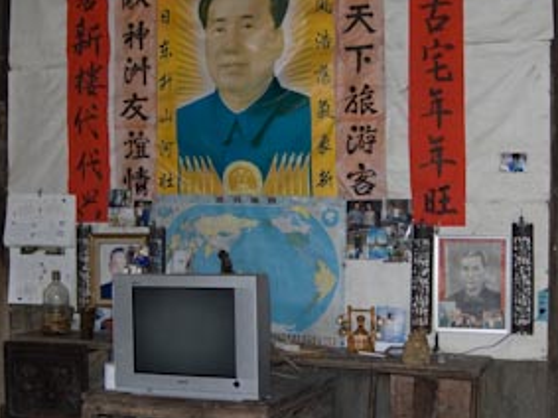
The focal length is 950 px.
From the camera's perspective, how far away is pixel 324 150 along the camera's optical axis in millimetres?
5683

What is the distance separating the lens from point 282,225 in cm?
580

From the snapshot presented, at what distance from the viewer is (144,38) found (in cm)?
617

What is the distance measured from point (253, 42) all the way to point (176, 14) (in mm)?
575

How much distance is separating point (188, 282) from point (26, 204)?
1960mm

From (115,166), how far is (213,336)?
173 centimetres

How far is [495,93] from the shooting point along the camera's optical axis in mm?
5335

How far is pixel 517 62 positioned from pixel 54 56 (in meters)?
3.07

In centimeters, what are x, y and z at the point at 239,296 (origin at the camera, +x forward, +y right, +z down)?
(494, -20, 46)

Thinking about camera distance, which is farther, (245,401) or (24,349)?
(24,349)

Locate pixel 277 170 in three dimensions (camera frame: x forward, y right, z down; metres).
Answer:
(5.79, -0.01, -0.23)

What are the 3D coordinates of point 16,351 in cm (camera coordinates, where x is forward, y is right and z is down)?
(604, -165, 90)

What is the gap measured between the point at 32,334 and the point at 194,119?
5.92ft

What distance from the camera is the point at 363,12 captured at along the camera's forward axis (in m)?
5.60

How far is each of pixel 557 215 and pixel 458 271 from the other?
638 millimetres

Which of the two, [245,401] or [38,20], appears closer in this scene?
[245,401]

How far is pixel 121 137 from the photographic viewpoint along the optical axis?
20.5 ft

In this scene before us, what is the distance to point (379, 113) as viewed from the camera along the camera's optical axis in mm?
5571

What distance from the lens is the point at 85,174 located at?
20.8 ft

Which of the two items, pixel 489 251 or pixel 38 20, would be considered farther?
pixel 38 20

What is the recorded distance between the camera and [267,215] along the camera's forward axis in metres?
5.83
